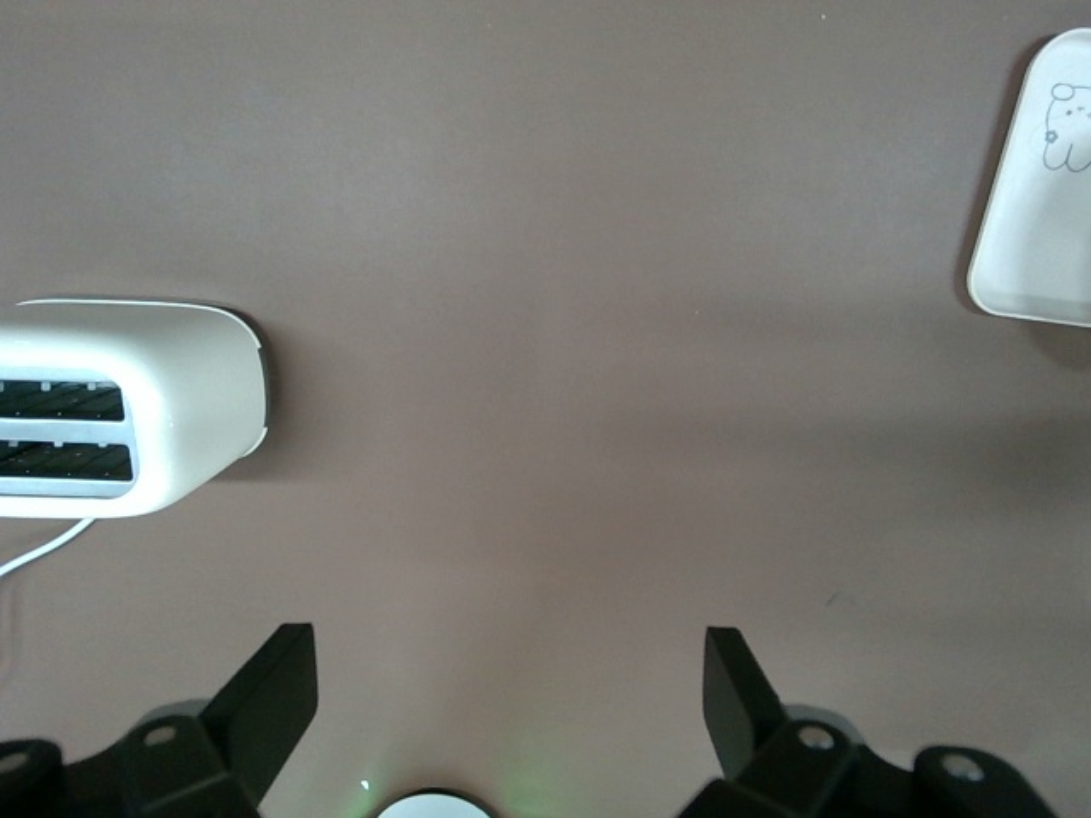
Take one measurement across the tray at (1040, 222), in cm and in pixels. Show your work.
Actual size ≈ 20.2 cm
Edges: (1028, 65), (1028, 319)
Apparent size = 319 − 65 = 254 px
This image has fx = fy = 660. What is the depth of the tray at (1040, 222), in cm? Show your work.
Depth = focal length × actual size / apparent size = 660 × 20.2 / 254 = 52.5 cm
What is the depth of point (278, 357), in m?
0.573
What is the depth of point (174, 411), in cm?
42.7
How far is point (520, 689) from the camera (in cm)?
66.1
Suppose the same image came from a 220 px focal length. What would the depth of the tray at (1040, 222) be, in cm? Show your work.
Depth = focal length × actual size / apparent size = 220 × 20.2 / 254 = 17.5 cm
